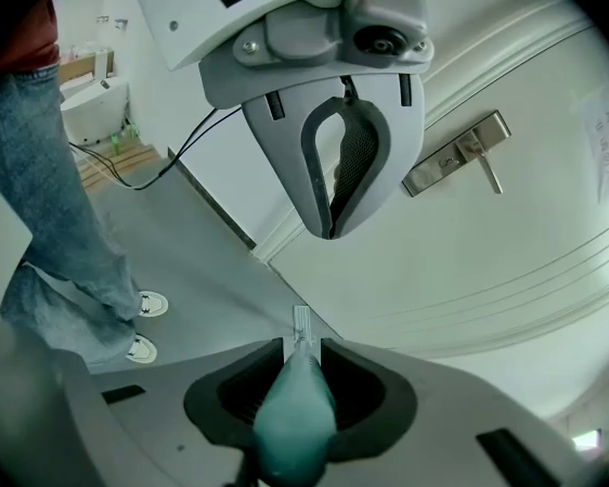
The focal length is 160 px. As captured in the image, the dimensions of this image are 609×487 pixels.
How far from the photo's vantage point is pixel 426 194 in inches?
17.70

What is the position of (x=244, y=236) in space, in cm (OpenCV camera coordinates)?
(-40.0, -4.6, 105.1)

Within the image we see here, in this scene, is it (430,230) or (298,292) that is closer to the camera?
(430,230)

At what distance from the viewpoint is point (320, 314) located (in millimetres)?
1112

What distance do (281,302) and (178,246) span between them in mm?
740

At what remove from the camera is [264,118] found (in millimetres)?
70

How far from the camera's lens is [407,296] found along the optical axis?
26.05 inches

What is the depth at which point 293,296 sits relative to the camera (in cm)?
112.1

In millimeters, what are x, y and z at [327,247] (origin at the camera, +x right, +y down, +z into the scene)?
(111, 20, 771)

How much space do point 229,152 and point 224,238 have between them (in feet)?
1.755

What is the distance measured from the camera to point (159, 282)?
681 millimetres

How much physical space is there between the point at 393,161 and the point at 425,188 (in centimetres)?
49.8

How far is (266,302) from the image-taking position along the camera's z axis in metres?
0.991

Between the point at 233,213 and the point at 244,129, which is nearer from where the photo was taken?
the point at 244,129

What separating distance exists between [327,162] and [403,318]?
32.55 inches

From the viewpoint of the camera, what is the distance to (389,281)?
2.234 feet

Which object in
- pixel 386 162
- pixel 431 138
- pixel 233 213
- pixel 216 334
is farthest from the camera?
pixel 233 213
